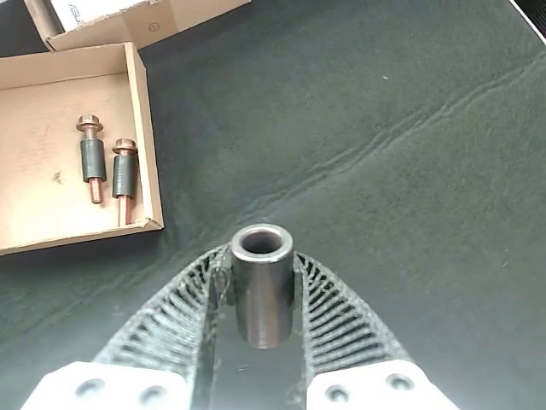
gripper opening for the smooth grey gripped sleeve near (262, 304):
2 cm
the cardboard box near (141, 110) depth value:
31 cm
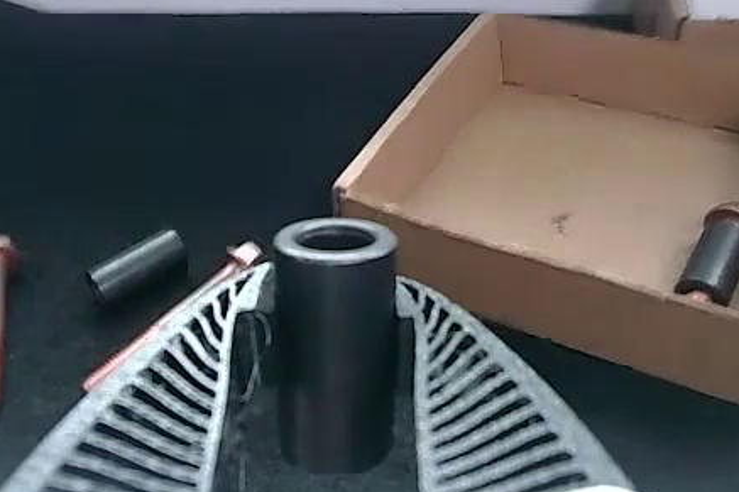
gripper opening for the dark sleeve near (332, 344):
2 cm
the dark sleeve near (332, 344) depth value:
12 cm
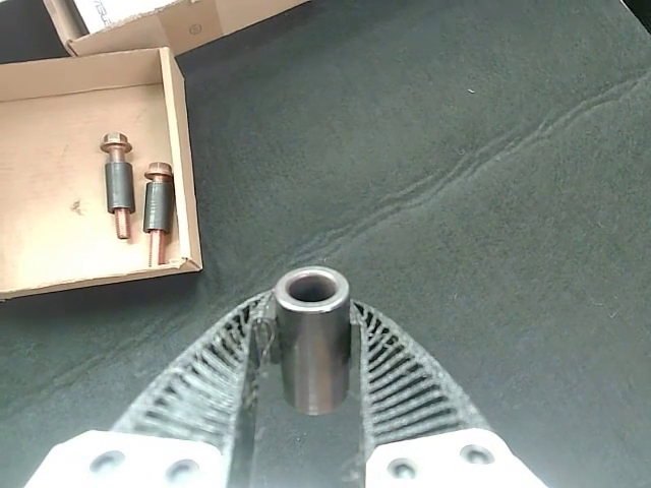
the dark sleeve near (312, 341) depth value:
12 cm
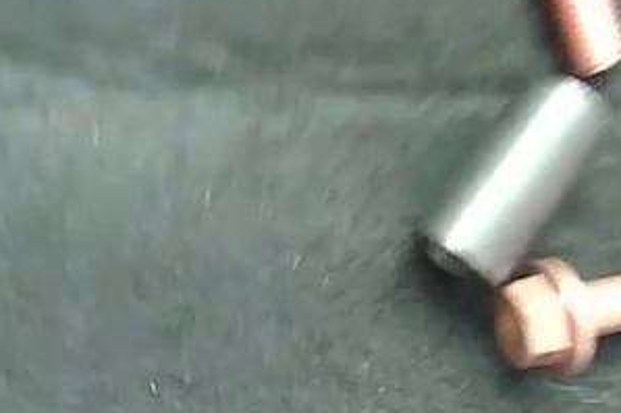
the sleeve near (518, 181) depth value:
15 cm
